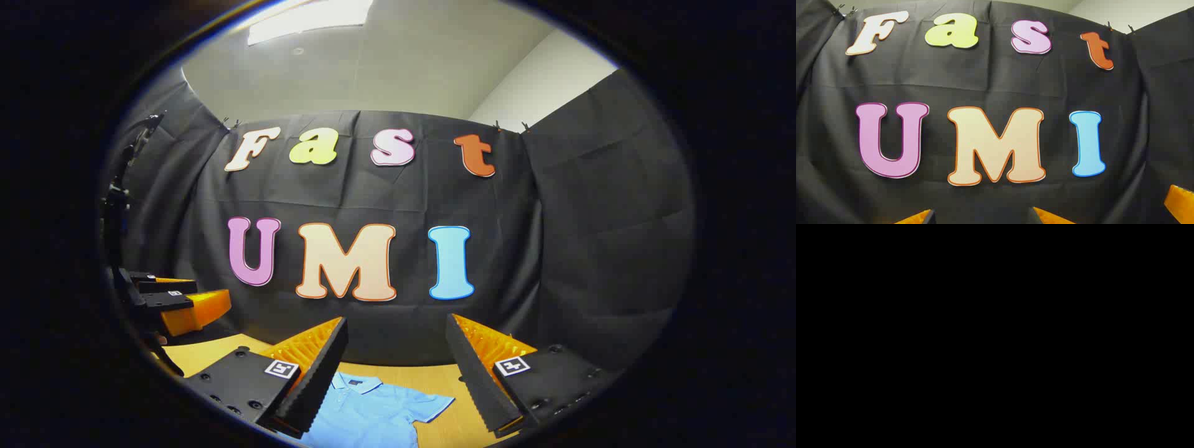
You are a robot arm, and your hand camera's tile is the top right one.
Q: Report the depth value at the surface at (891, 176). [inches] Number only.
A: 21.5
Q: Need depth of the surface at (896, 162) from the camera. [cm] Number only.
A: 55.6
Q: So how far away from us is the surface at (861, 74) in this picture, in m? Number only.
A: 0.619
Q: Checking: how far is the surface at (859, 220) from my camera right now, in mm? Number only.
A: 488
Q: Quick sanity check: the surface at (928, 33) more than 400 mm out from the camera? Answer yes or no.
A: yes
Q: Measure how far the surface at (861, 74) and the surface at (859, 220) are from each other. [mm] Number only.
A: 712
